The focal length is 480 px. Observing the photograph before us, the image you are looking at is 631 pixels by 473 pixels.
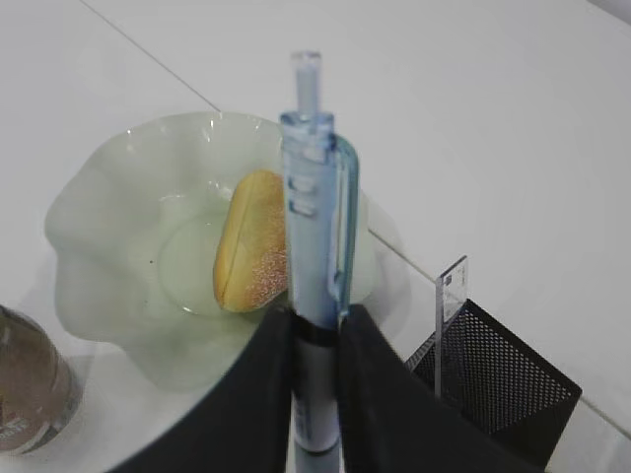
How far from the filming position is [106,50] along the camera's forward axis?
498 millimetres

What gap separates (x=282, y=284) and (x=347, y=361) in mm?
230

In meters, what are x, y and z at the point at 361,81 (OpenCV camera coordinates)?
(0.048, -0.149, 0.529)

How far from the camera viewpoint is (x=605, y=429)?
35.0 cm

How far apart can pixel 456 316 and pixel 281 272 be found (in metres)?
0.116

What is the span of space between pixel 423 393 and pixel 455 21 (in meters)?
0.635

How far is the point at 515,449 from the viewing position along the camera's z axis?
0.264 metres

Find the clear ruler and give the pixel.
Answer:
[450,306]

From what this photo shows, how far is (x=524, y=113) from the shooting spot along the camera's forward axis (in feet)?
1.778

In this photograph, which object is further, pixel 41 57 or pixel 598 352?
pixel 41 57

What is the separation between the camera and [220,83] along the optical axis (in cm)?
49.3

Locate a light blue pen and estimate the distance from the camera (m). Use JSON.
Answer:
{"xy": [313, 245], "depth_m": 0.100}

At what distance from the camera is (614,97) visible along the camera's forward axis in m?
0.587

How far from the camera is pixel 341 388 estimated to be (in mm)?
108

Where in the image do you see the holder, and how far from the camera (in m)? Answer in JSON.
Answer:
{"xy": [504, 379], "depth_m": 0.279}

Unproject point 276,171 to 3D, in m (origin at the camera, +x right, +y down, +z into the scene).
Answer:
(-0.034, -0.038, 0.399)

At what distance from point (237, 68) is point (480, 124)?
26.5cm

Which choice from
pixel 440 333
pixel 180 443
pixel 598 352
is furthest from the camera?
pixel 598 352

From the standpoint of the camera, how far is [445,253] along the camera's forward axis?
415mm

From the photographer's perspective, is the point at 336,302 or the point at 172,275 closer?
the point at 336,302
